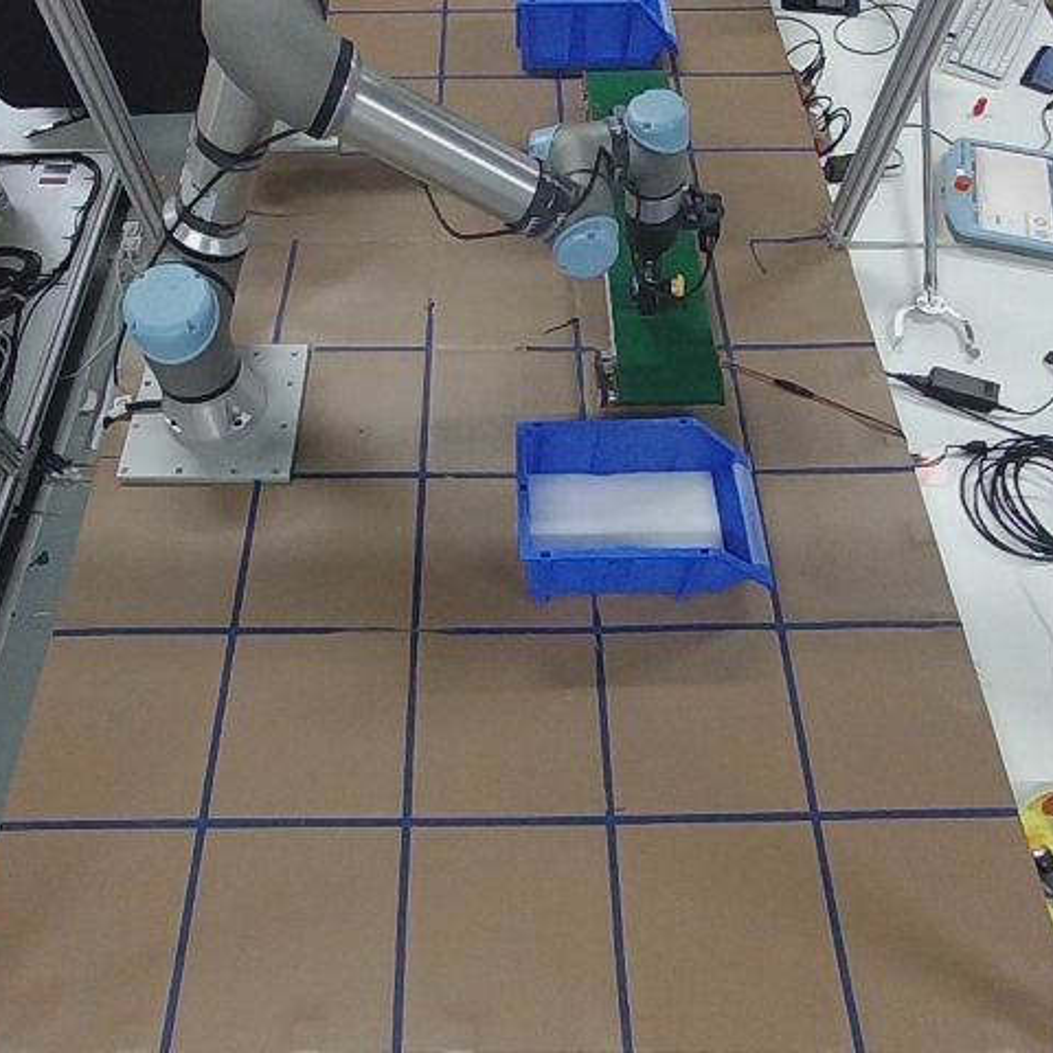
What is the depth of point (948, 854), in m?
0.919
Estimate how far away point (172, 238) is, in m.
1.067
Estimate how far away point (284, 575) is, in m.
1.103
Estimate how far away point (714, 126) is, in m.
1.567
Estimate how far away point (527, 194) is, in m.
0.879
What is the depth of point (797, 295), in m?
1.345
